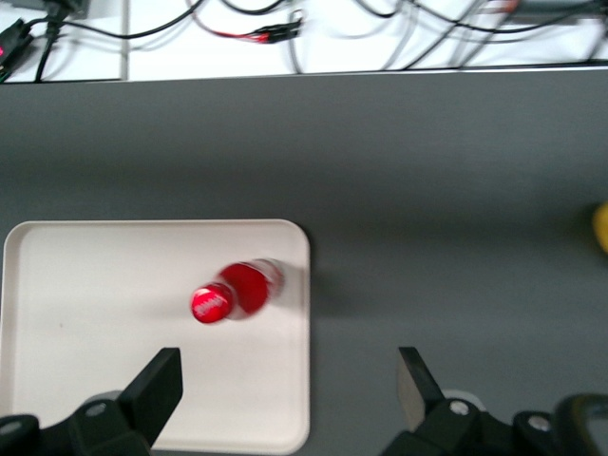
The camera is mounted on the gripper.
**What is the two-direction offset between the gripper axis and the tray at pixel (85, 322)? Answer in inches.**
left by 10.4, then down by 3.9

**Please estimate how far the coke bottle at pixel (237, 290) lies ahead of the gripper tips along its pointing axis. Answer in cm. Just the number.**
12.6

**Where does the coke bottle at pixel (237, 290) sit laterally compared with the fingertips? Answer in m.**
left by 0.046

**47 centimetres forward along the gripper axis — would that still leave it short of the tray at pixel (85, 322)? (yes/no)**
No

